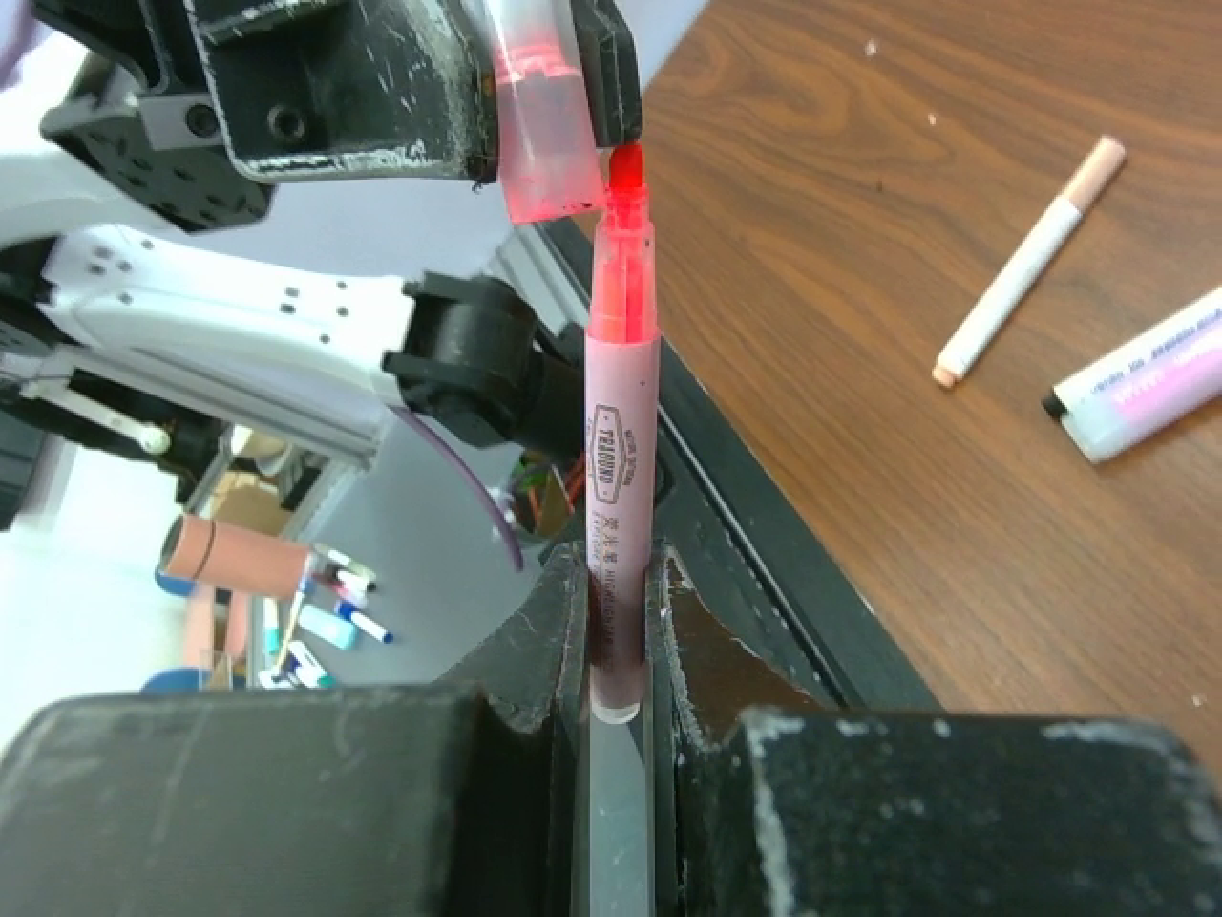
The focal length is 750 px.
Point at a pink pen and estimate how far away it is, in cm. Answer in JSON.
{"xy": [621, 335], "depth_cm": 10.7}
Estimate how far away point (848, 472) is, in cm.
37.0
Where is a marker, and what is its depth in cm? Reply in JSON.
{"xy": [1104, 161], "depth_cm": 31.7}
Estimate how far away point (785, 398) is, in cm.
41.5
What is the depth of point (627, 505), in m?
0.121
